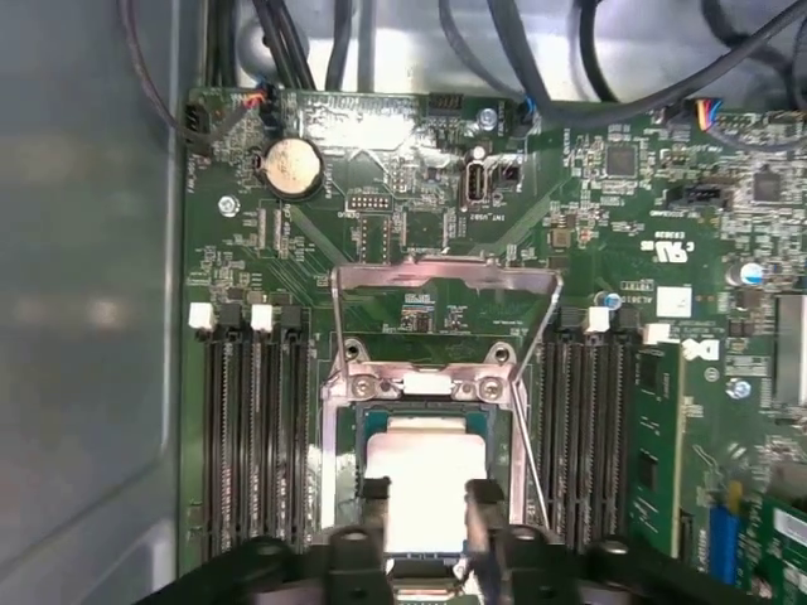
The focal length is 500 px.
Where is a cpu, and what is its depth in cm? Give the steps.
Position in the image: (423, 458)
Edges: (425, 416), (425, 552)
Size in pixels = 552 - 416 = 136 px
Physical size ≈ 5.0 cm
Distance = focal length · physical size / size in pixels = 500 · 5.0 / 136 = 18.4 cm
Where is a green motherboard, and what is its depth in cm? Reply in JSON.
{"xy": [605, 241], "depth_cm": 19.2}
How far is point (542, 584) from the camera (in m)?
0.092
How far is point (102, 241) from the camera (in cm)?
13.9
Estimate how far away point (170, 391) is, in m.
0.182
